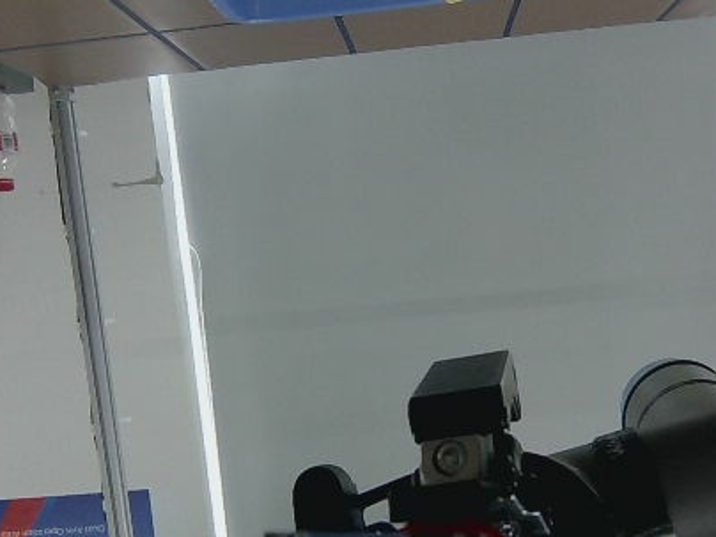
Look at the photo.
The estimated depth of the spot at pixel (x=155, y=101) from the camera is 2.49 metres.
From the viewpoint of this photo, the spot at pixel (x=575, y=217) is 2.42 metres away.
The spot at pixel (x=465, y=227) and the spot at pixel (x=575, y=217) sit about 0.33 metres from each other.
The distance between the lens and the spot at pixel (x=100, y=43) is 1.13 metres.
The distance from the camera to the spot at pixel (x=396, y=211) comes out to 2.46 metres.
